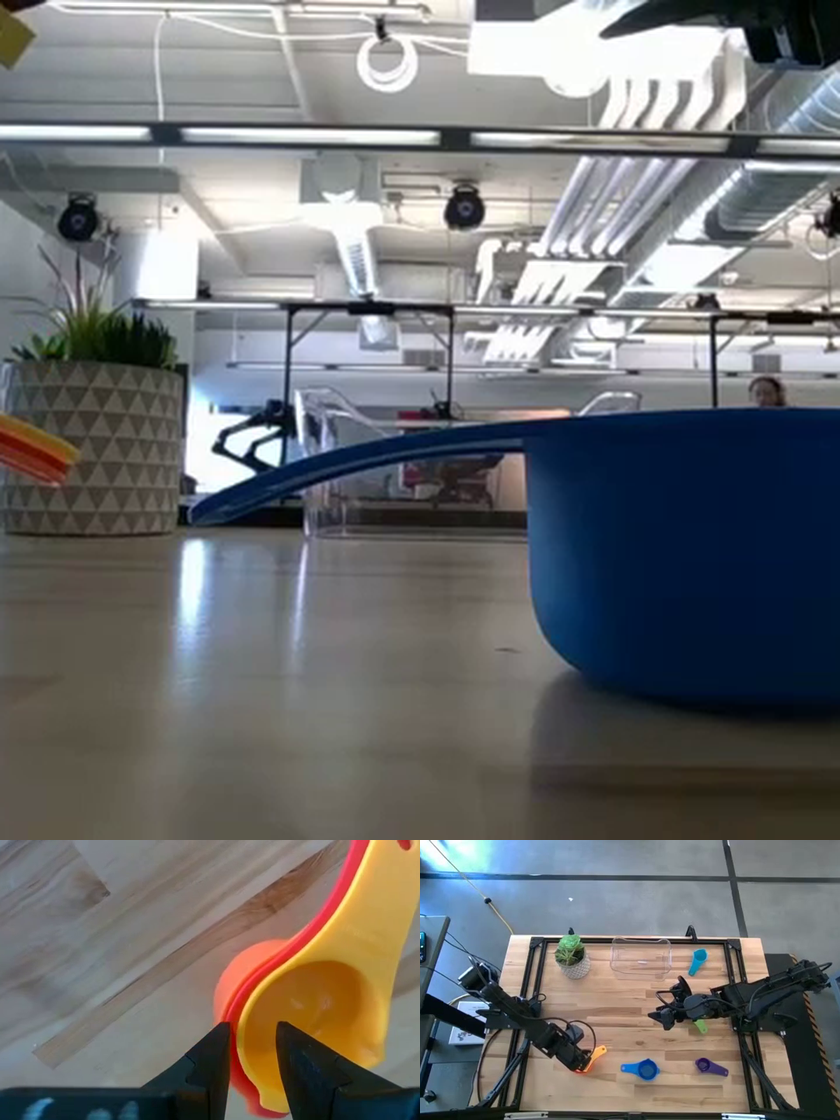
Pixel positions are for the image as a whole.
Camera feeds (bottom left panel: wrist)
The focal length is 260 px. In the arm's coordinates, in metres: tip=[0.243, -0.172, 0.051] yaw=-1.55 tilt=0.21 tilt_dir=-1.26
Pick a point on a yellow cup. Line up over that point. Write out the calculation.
Yellow cup: pixel (327, 1003)
Where the gripper would land: (254, 1031)
Offset right in the image ≈ 0.043 m
Offset up in the image ≈ 0.004 m
Image right, in the arm's axes = (cos(yaw), sin(yaw)) = (cos(-1.55), sin(-1.55)) = (0.021, -1.000)
Image up, in the arm's axes = (-sin(yaw), cos(yaw)) = (1.000, 0.021)
Move = offset right * image right + offset up * image up = 0.043 * (0.021, -1.000) + 0.004 * (1.000, 0.021) = (0.005, -0.043) m
Goal = tip + move = (0.243, -0.172) + (0.005, -0.043) = (0.248, -0.215) m
Length of the move = sqrt(0.005^2 + (-0.043)^2) = 0.043 m
Already lined up (within 0.02 m)? 0.043 >= 0.02, so no
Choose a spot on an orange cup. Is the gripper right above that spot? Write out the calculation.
Orange cup: pixel (238, 986)
Where the gripper would land: (254, 1031)
Offset right in the image ≈ -0.006 m
Offset up in the image ≈ 0.018 m
Image right, in the arm's axes = (cos(yaw), sin(yaw)) = (cos(-1.55), sin(-1.55)) = (0.021, -1.000)
Image up, in the arm's axes = (-sin(yaw), cos(yaw)) = (1.000, 0.021)
Move = offset right * image right + offset up * image up = -0.006 * (0.021, -1.000) + 0.018 * (1.000, 0.021) = (0.018, 0.006) m
Goal = tip + move = (0.243, -0.172) + (0.018, 0.006) = (0.261, -0.166) m
Length of the move = sqrt(0.018^2 + 0.006^2) = 0.019 m
Lined up (within 0.02 m)? 0.019 < 0.02, so yes
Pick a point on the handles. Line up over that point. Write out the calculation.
Handles: pixel (385, 901)
Where the gripper would land: (254, 1031)
Offset right in the image ≈ 0.051 m
Offset up in the image ≈ 0.053 m
Image right, in the arm's axes = (cos(yaw), sin(yaw)) = (cos(-1.55), sin(-1.55)) = (0.021, -1.000)
Image up, in the arm's axes = (-sin(yaw), cos(yaw)) = (1.000, 0.021)
Move = offset right * image right + offset up * image up = 0.051 * (0.021, -1.000) + 0.053 * (1.000, 0.021) = (0.054, -0.050) m
Goal = tip + move = (0.243, -0.172) + (0.054, -0.050) = (0.297, -0.222) m
Length of the move = sqrt(0.054^2 + (-0.050)^2) = 0.074 m
Already lined up (within 0.02 m)? 0.074 >= 0.02, so no
